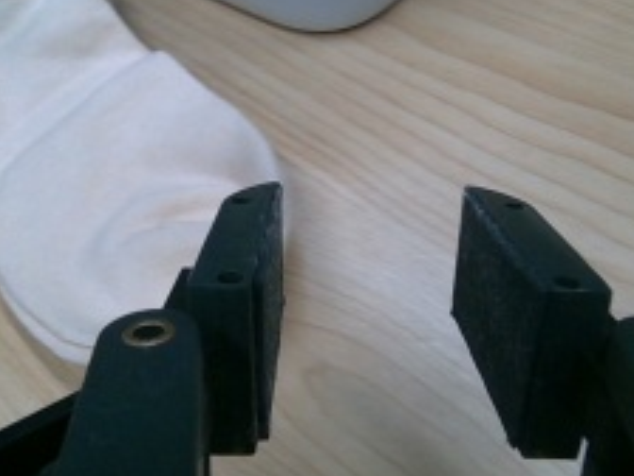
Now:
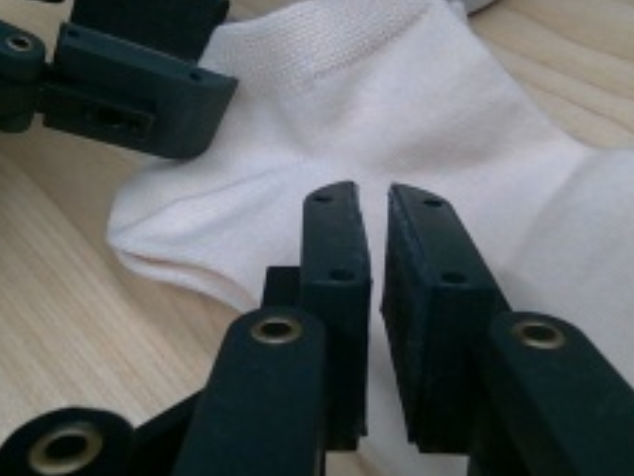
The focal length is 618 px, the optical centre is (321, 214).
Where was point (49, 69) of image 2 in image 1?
moved
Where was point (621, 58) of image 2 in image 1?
[468, 61]
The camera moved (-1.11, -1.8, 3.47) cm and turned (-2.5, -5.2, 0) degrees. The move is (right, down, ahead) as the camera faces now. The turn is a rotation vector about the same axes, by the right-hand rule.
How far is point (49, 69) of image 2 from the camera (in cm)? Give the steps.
Same point in image 1: it moved, so can't triangulate
Depth: about 12.9 cm
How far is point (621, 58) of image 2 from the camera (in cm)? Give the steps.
Same point in image 1: (468, 61)
Lens distortion: small
Corrected for the turn = (468, 61) rotated by (2.5, 5.2, 0) degrees = (531, 28)
Disparity in x = 531 - 621 = -90 px
Pixels from centre = 531 - 321 = 210 px
Depth = (focal length * move right - pixels from centre * move ahead) / disparity = (618 * (-1.11) - 210 * 3.47) / (-90) = (-685.98 - 728.7) / (-90) = -1414.68 / (-90) = 15.7 cm
